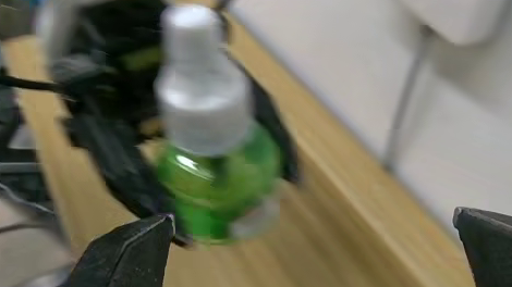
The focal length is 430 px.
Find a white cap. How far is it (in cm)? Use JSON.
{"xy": [204, 91], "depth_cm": 11.9}
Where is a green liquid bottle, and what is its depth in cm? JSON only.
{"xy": [218, 164], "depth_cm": 13.9}
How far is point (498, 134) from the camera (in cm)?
29.2
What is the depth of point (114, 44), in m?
0.17
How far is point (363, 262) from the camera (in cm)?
37.3
